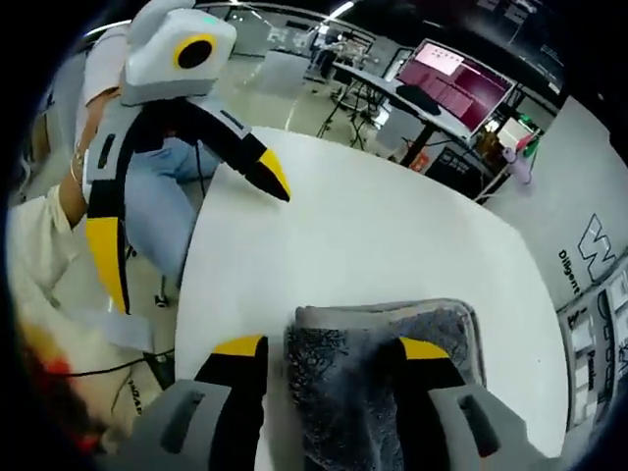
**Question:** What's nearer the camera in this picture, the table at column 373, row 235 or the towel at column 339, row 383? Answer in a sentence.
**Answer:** Measured from the camera, the closer of the table at column 373, row 235 and the towel at column 339, row 383 is the towel.

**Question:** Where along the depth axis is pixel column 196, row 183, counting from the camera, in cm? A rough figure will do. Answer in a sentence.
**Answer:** The estimated depth of pixel column 196, row 183 from the camera is 52 cm.

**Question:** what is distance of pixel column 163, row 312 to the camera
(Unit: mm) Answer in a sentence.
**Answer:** In camera coordinates, pixel column 163, row 312 has a depth of 746 mm.

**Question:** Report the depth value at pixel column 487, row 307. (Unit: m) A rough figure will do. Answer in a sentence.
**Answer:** Pixel column 487, row 307 has a depth from the camera of 0.23 m.

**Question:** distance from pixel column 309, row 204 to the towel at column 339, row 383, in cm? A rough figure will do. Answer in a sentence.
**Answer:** The 3D distance between pixel column 309, row 204 and the towel at column 339, row 383 comes to 16 cm.

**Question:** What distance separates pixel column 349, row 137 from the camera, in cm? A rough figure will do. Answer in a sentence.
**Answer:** Seen from the camera, pixel column 349, row 137 lies at a depth of 237 cm.

